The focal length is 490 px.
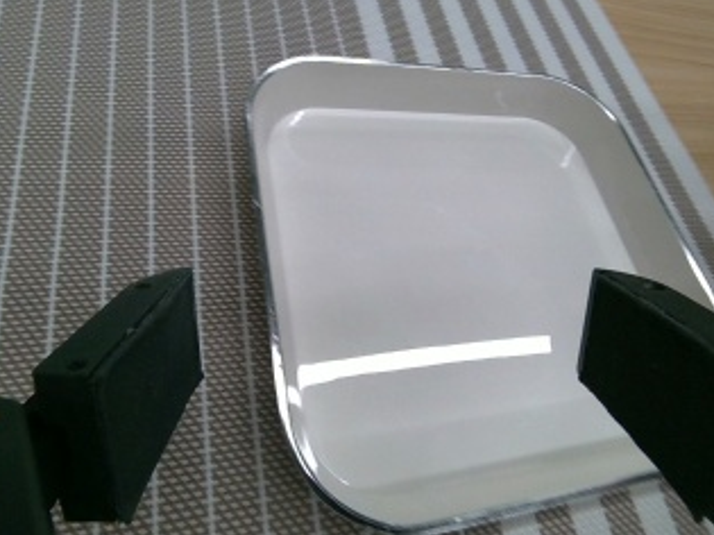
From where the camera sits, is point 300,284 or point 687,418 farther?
point 300,284

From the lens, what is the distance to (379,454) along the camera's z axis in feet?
0.44

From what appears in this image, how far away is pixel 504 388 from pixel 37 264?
0.14 m

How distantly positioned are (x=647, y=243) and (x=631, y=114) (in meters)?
0.09

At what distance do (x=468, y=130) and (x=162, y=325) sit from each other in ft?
0.52

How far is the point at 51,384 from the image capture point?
0.201 ft

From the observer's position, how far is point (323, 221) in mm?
163

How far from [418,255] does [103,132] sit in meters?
0.11

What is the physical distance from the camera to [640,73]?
10.12 inches

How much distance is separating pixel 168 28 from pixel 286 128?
0.208ft

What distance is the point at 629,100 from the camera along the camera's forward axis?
0.24 meters

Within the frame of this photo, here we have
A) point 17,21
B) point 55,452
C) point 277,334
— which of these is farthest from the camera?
point 17,21

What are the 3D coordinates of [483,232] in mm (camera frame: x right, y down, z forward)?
(46, -13, 179)

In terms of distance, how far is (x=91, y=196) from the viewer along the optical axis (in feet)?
0.48

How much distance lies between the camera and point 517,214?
0.617ft

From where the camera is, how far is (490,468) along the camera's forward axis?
140mm

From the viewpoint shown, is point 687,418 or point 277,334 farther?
point 277,334

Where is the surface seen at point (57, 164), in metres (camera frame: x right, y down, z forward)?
(-0.092, -0.032, 0.149)

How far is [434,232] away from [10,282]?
129mm

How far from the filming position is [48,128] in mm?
153

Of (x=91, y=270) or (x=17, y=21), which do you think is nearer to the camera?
(x=91, y=270)

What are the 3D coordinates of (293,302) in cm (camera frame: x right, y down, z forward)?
(-1.9, 1.0, 14.6)

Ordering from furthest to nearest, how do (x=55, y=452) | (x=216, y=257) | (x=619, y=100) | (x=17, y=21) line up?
(x=619, y=100)
(x=17, y=21)
(x=216, y=257)
(x=55, y=452)
